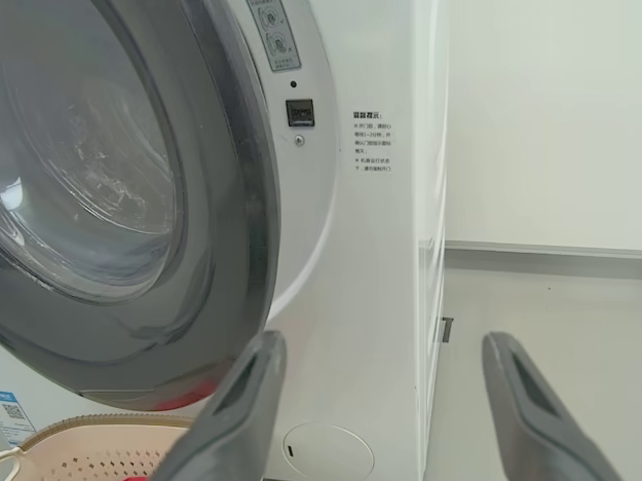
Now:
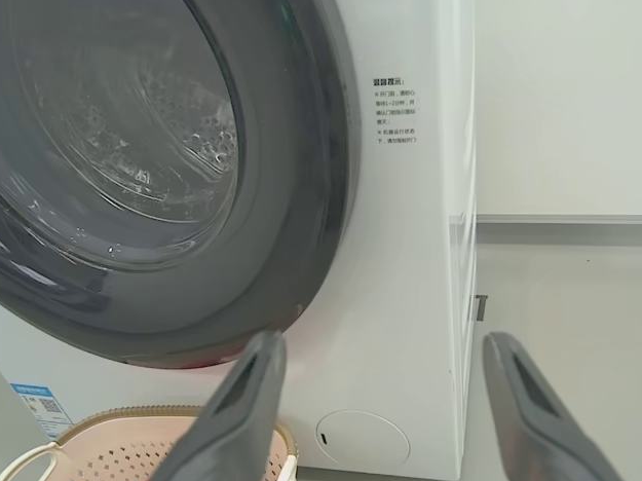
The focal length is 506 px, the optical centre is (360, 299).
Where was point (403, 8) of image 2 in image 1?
[383, 50]
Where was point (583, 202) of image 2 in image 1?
[546, 234]
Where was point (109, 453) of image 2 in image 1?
[73, 461]
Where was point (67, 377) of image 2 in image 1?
[28, 385]
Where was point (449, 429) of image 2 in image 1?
[412, 443]
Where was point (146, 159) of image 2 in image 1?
[130, 172]
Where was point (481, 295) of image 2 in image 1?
[447, 317]
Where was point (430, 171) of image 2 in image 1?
[403, 198]
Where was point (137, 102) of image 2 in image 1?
[125, 117]
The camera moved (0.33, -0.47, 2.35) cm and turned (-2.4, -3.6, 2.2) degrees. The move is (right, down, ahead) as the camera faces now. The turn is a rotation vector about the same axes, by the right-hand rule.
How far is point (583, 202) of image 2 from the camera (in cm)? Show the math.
Match in image 1: (546, 234)
Lens distortion: small
Corrected for the turn = (546, 234) rotated by (2.4, 3.6, -2.2) degrees = (581, 202)
Shift in x = 581 - 583 = -2 px, too small to triangulate
Depth by eye ≈ 96.9 cm
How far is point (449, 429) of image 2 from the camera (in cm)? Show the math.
Match in image 1: (412, 443)
Lens distortion: small
Corrected for the turn = (412, 443) rotated by (2.4, 3.6, -2.2) degrees = (449, 419)
Shift in y = 419 - 429 = -10 px
Pixels from centre = 419 - 299 = 120 px
Depth = (focal length * move down - pixels from centre * move ahead) / shift = (506 * (-0.47) - 120 * 2.35) / (-10) = (-237.82 - 282) / (-10) = -519.82 / (-10) = 52.0 cm
